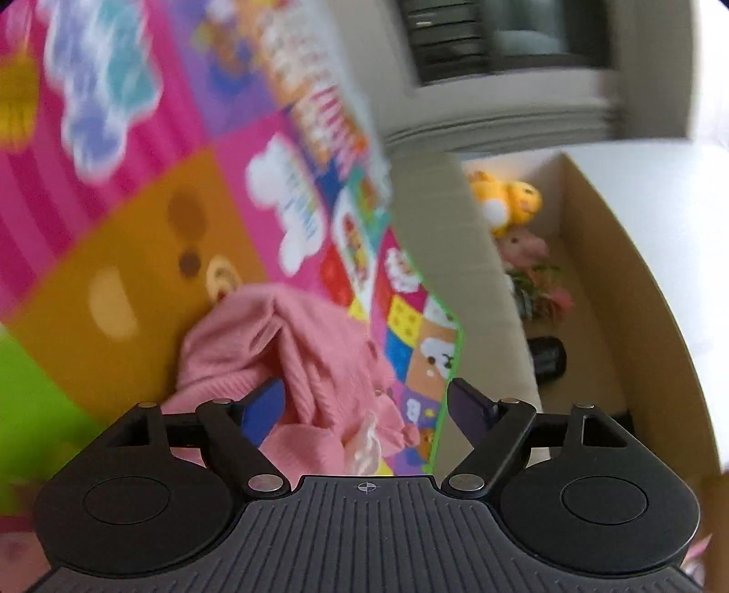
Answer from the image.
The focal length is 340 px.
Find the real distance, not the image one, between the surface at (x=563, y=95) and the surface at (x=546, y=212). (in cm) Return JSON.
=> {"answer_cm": 104.8}
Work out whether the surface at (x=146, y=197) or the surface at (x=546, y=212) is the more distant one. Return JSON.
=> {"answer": "surface at (x=546, y=212)"}
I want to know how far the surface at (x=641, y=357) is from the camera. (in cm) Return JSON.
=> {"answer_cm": 91.3}
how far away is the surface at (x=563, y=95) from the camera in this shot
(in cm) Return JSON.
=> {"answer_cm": 173.3}
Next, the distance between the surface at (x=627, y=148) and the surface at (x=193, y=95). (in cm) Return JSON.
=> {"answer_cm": 186.5}
